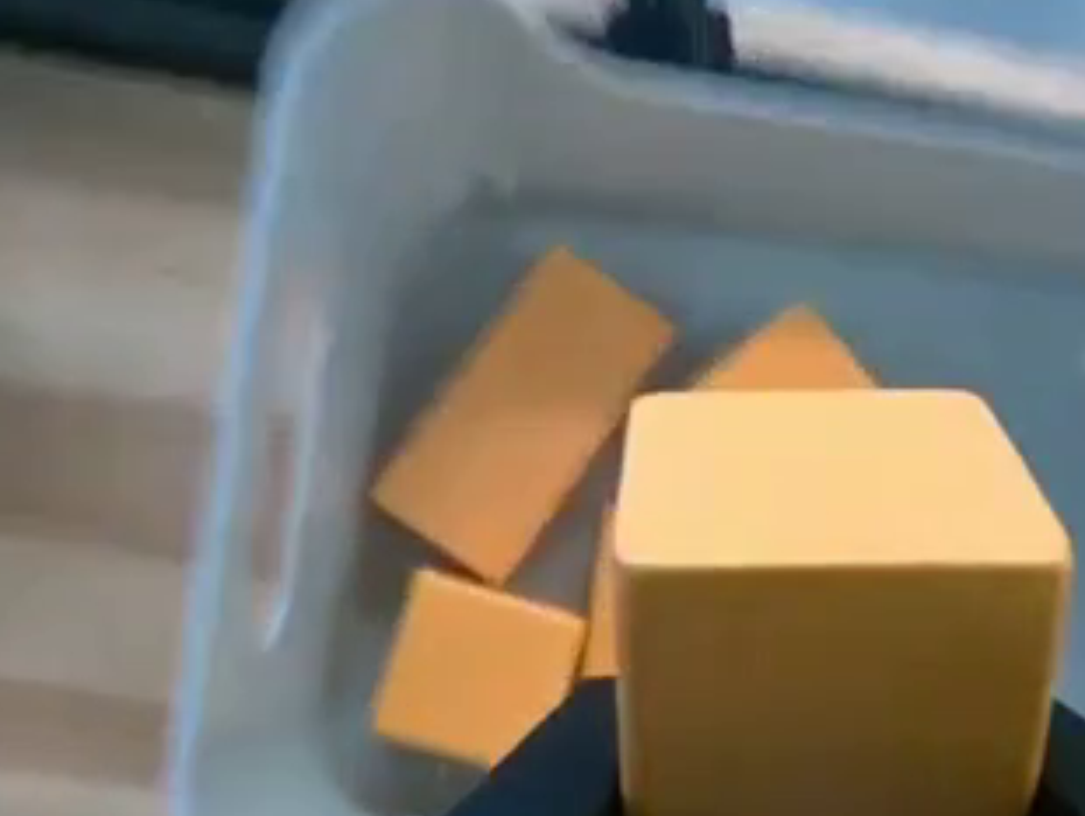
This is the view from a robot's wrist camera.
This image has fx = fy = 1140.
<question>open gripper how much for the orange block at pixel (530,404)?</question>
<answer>3.0 cm</answer>
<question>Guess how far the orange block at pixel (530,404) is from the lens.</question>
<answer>22.1 cm</answer>
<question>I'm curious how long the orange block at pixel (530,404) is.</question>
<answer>6.1 cm</answer>
